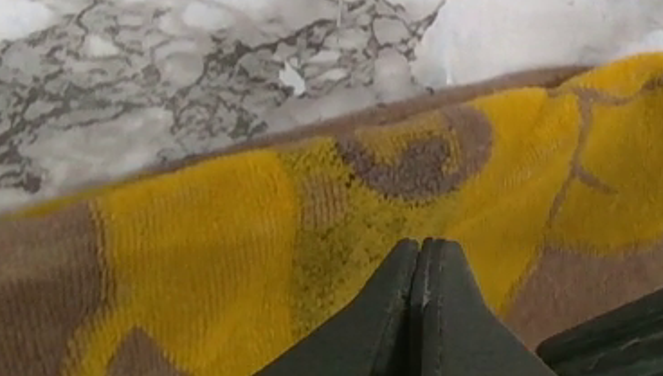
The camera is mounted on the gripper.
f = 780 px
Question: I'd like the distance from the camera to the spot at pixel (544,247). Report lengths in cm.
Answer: Around 24.7 centimeters.

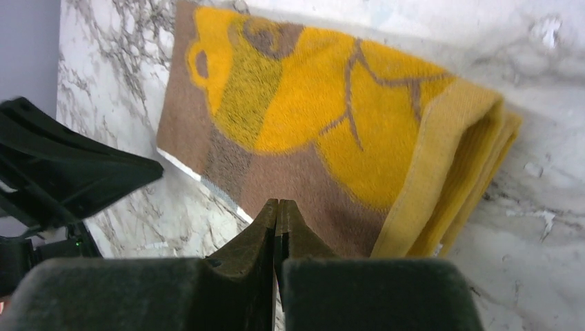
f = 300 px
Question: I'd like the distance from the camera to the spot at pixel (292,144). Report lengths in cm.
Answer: Around 17.6 centimeters.

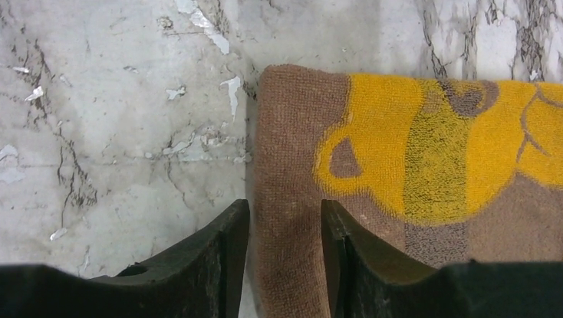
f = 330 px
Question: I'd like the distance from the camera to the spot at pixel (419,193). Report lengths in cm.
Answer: Around 17.7 centimeters.

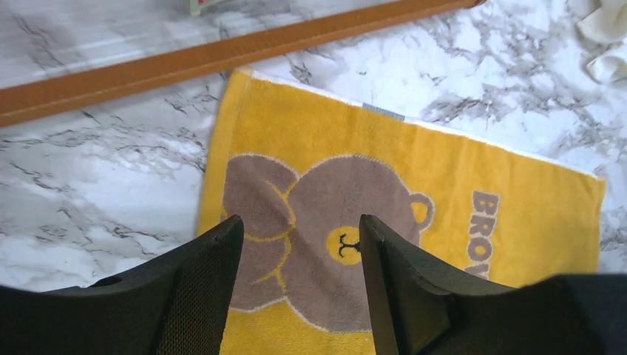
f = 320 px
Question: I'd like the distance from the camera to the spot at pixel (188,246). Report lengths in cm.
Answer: Around 10.2 centimeters.

